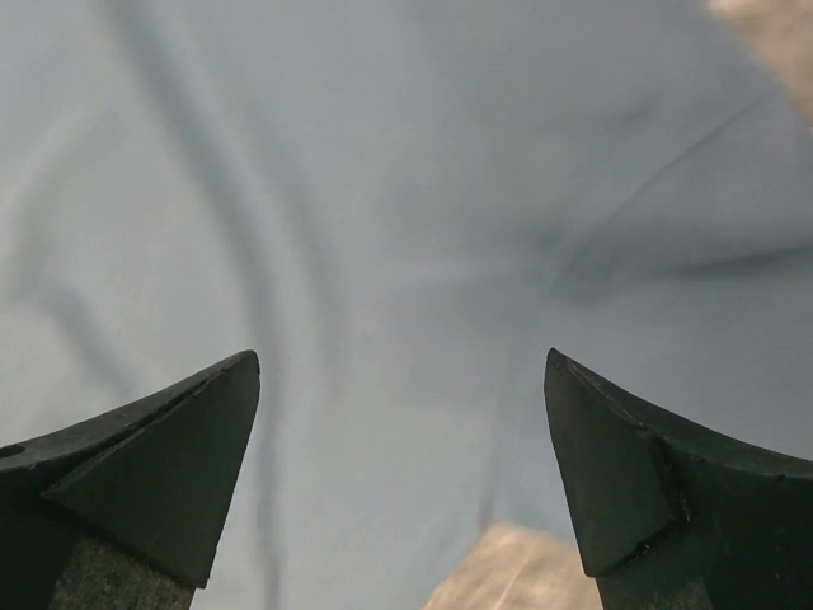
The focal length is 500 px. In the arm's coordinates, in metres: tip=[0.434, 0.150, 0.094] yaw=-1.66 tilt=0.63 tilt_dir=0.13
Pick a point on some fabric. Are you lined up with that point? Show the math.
Fabric: pixel (399, 197)
Going straight down, the gripper lands at: (435, 297)
Gap right in the image ≈ -0.016 m
Gap up in the image ≈ 0.044 m
Image right, in the arm's axes = (cos(yaw), sin(yaw)) = (cos(-1.66), sin(-1.66)) = (-0.089, -0.996)
Image up, in the arm's axes = (-sin(yaw), cos(yaw)) = (0.996, -0.089)
Move = gap right × image right + gap up × image up = -0.016 × (-0.089, -0.996) + 0.044 × (0.996, -0.089) = (0.045, 0.012) m
Target = tip + move = (0.434, 0.150) + (0.045, 0.012) = (0.479, 0.162) m
Length of the move = √(0.045² + 0.012²) = 0.047 m
Lined up (within 0.02 m)? 0.047 ≥ 0.02, so no
